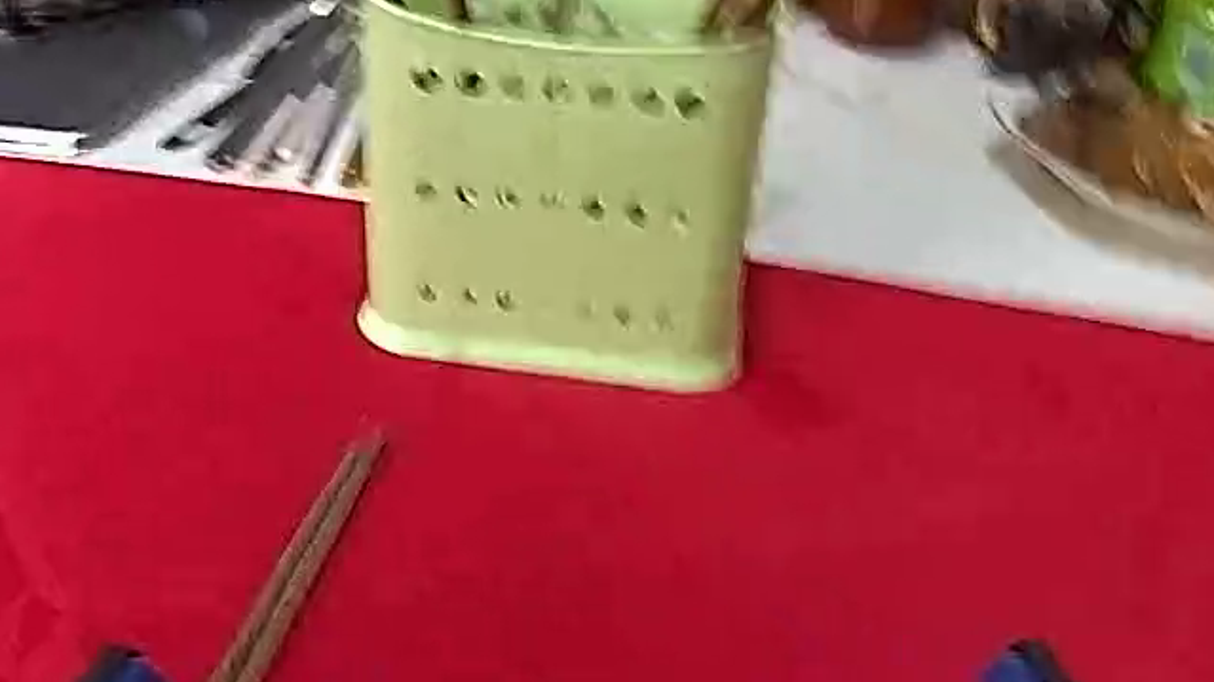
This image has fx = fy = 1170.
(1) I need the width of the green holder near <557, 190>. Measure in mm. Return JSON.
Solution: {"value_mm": 132}
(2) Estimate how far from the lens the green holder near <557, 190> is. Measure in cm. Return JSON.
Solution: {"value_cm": 39.3}
